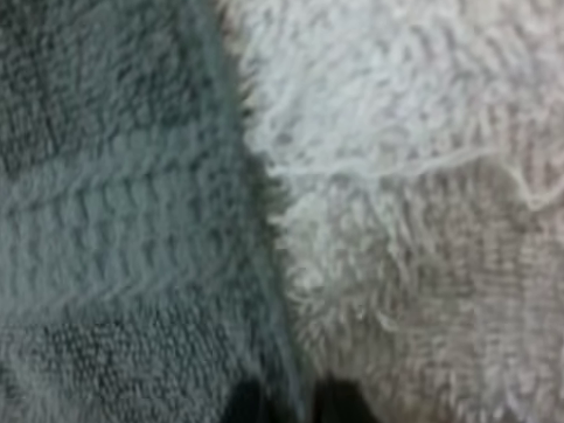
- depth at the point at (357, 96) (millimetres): 90
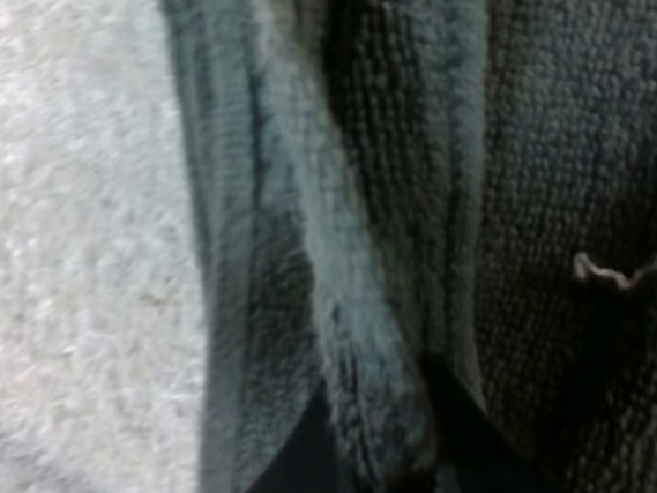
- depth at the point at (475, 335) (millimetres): 125
